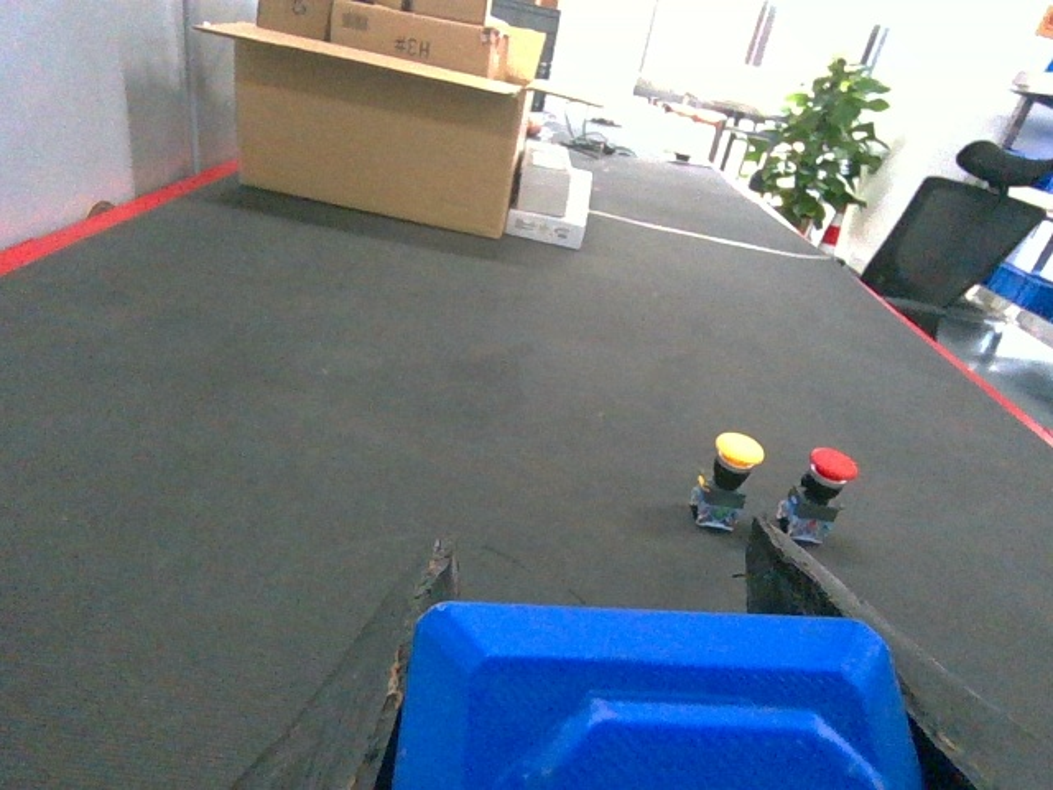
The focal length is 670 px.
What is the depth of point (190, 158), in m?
1.125
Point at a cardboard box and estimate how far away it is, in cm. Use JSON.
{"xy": [565, 231], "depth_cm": 118.4}
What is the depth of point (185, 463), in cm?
50.8
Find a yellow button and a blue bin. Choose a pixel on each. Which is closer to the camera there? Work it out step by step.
Yellow button: at (741, 451), depth ≈ 52.5 cm
Blue bin: at (553, 698), depth ≈ 5.9 cm
Comparison: 5.9 < 52.5
Closer: blue bin
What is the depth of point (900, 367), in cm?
100.9
